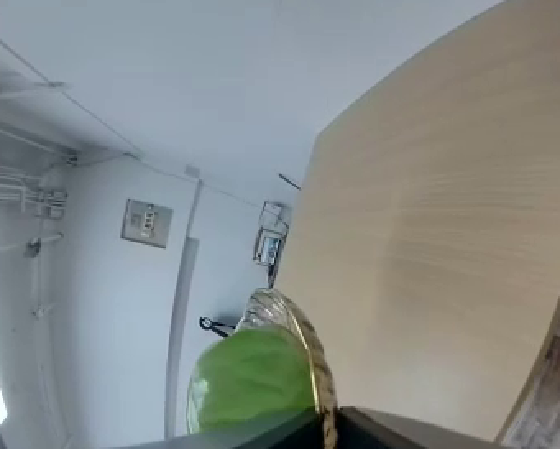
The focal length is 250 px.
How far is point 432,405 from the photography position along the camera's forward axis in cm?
19.1

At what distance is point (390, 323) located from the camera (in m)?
0.32

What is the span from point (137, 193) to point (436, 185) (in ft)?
10.56

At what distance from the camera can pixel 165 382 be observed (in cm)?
287.8

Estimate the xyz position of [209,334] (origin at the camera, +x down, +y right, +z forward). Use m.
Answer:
(1.398, -0.979, 3.054)

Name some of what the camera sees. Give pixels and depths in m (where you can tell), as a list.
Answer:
- vegetable (242,384)
- table (454,219): 0.269 m

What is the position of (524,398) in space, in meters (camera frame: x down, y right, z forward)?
(0.143, 0.217, 0.117)

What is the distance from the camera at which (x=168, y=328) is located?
2.91 meters

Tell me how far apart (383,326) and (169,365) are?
3.55 m

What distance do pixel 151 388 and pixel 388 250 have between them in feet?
12.54

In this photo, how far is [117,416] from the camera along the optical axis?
106.04 inches

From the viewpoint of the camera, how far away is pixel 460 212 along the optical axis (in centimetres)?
26.3

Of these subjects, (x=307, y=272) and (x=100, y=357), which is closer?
(x=307, y=272)

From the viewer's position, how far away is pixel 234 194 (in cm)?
310.4

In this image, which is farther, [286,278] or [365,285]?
[286,278]

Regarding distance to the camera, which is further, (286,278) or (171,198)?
(171,198)

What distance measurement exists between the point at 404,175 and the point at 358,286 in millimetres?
218

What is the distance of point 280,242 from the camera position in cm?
284.7
